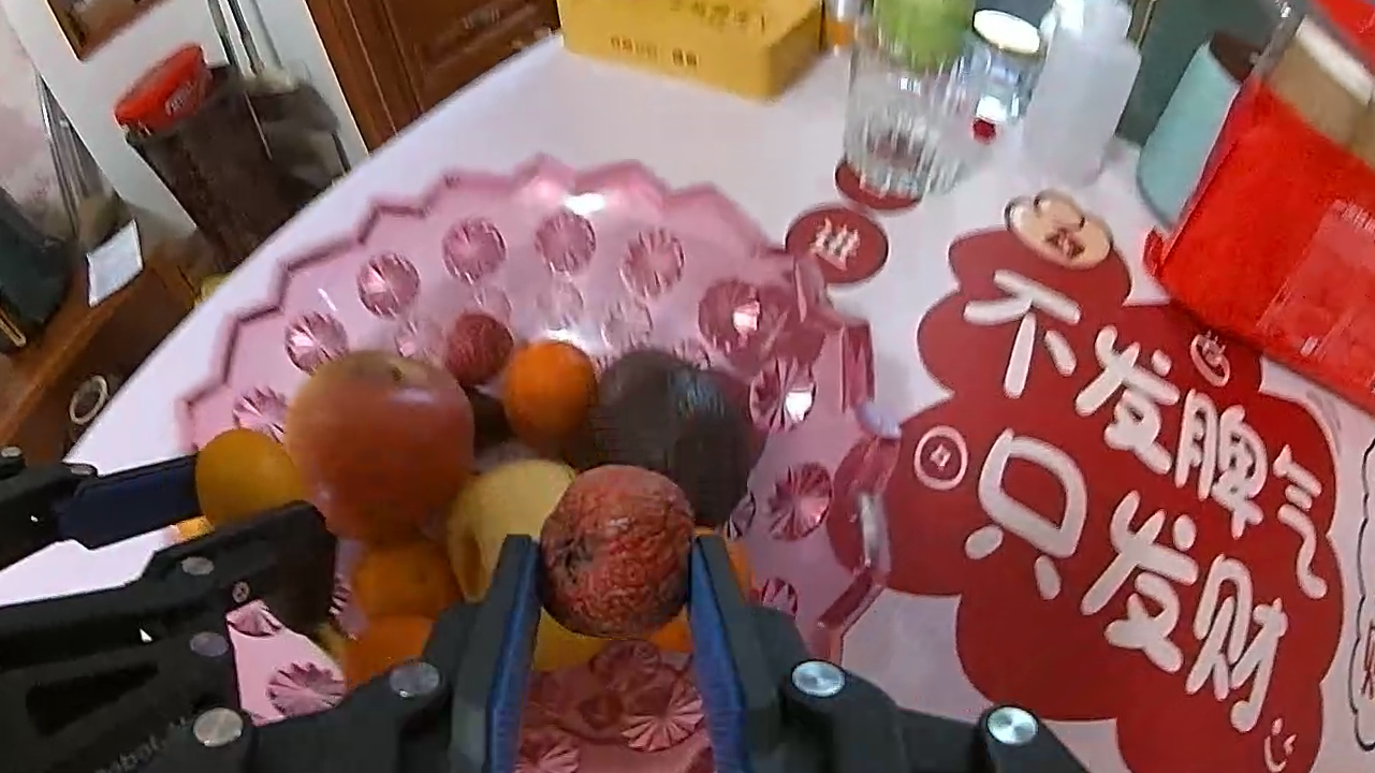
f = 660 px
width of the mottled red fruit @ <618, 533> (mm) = 26
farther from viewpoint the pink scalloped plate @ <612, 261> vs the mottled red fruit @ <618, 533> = pink scalloped plate
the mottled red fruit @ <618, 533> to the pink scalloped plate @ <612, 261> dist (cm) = 19.6
